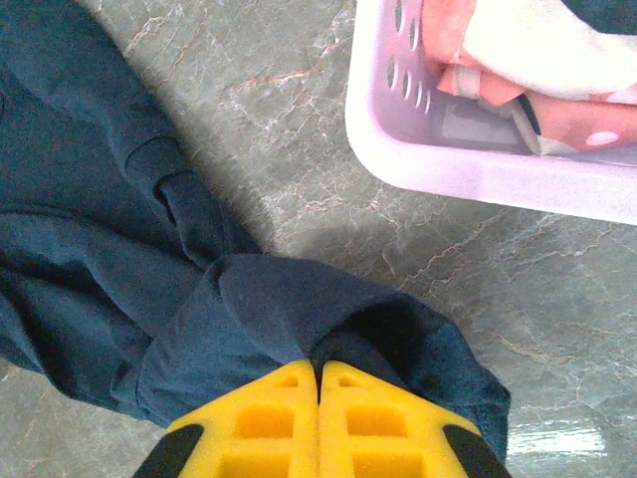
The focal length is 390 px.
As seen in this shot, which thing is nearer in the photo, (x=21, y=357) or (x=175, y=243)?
(x=175, y=243)

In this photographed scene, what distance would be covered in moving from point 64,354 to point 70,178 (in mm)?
119

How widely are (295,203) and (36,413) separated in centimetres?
32.0

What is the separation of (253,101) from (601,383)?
0.205 m

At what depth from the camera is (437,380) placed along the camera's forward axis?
116 millimetres

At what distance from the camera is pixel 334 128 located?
0.617ft

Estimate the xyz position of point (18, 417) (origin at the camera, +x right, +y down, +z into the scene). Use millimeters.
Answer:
(-275, 164, 349)

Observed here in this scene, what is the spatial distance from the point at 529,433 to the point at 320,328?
0.131 meters

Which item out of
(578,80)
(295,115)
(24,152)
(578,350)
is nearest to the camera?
(578,80)

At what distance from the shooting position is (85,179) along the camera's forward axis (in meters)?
0.259

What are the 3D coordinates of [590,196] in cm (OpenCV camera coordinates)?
(5.6, -0.8, 8.1)

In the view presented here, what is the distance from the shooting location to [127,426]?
0.937 ft

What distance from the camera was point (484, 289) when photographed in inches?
6.70

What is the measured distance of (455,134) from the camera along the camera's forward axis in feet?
0.545

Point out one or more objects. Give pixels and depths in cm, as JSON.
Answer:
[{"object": "navy cloth", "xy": [269, 309], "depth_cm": 12.0}, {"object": "pink printed garment", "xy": [557, 110], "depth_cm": 12.4}]

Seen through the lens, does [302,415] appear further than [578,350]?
No

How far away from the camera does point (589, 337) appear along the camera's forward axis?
0.512 ft

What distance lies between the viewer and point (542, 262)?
0.159m
